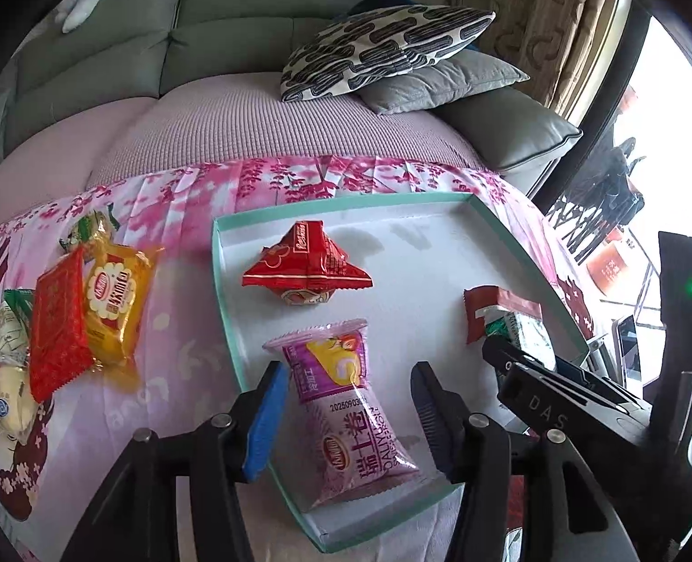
which is deeper the surface at [452, 403] or the surface at [381, 150]
The surface at [381, 150].
In this picture, how far from the camera is the surface at [303, 101] (inches)?
16.1 inches.
Estimate the distance between the camera and the surface at [505, 281]. I need it in inches.
10.1 inches.
Give me the range from the camera to the surface at [394, 145]. I need it in inches.
15.5 inches.
If I drew a straight line from the surface at [303, 101] to the surface at [452, 403], how long would it be (inches)?
19.5 inches.
